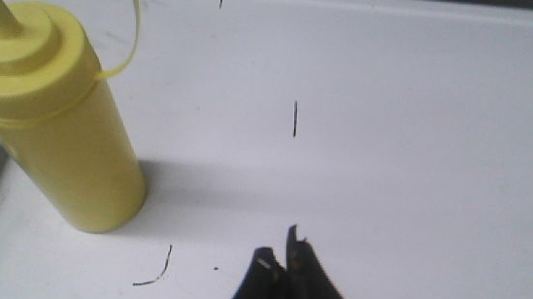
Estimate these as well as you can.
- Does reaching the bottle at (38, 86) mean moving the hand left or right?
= left
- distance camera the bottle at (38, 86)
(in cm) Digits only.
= 20.9
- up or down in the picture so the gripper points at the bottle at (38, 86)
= up
